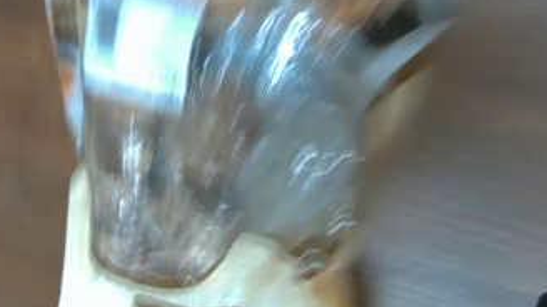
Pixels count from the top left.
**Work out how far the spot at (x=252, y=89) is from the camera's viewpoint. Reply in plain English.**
The z-distance from the camera to the spot at (x=252, y=89) is 0.185 metres.

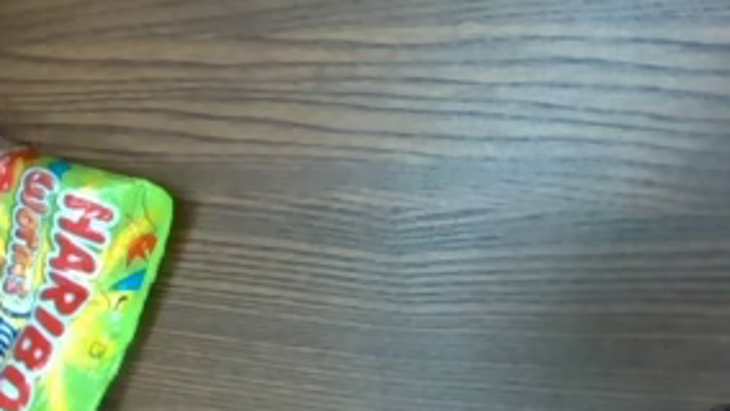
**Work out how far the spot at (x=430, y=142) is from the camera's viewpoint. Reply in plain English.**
The z-distance from the camera to the spot at (x=430, y=142) is 0.337 metres.

